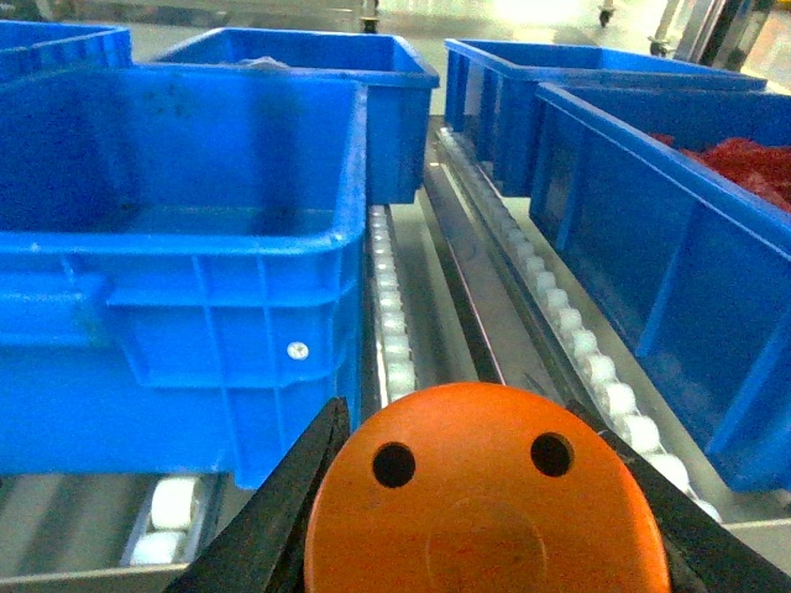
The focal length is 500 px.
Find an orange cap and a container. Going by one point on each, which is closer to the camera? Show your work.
Orange cap: at (473, 487), depth ≈ 6.3 cm
Container: at (182, 204), depth ≈ 61.4 cm
Compare the depths: 6.3 < 61.4
Closer: orange cap
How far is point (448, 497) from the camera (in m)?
0.063
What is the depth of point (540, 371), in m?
0.379
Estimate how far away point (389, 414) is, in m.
0.073
